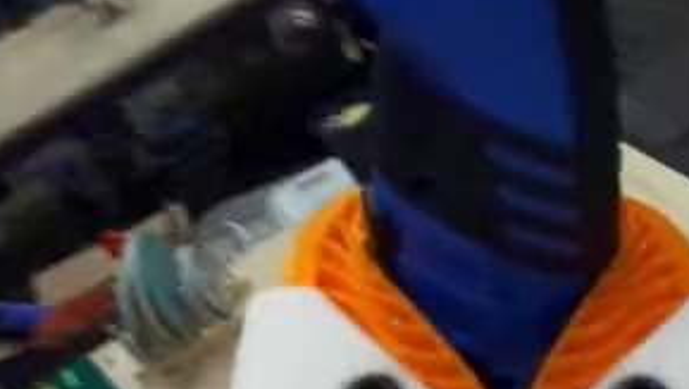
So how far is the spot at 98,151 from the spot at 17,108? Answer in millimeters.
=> 640 millimeters
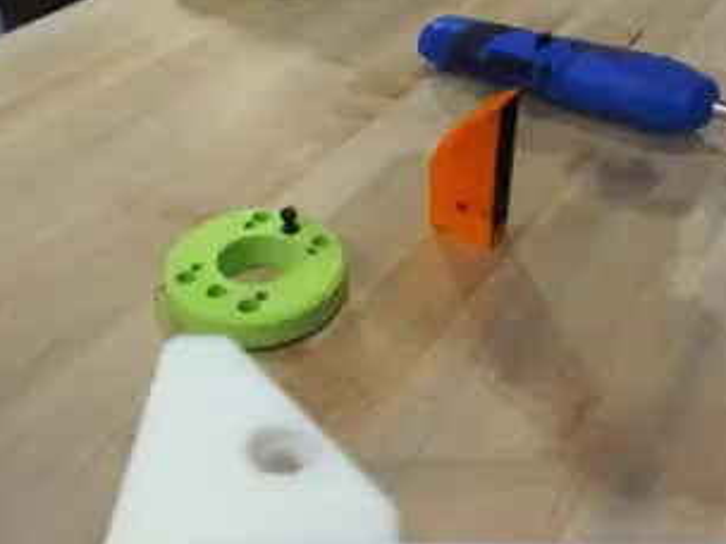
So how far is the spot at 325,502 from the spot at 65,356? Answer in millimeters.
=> 310 millimeters
